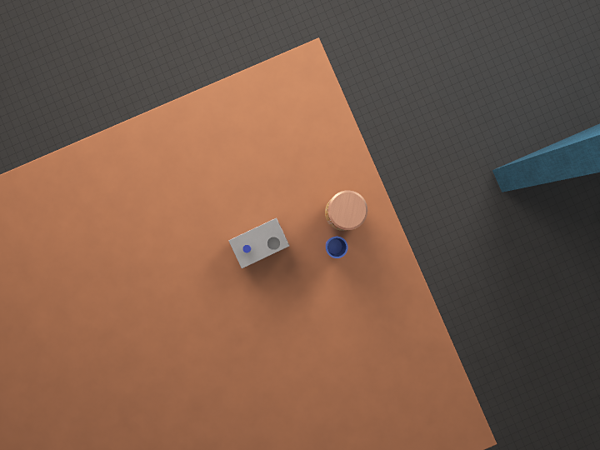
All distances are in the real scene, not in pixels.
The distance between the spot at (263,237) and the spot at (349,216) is 18.2 centimeters.
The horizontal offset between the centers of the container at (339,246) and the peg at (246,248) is 17.7 centimeters.
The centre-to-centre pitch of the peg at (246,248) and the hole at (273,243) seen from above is 5.4 centimeters.
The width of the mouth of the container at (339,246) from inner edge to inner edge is 3.6 centimeters.
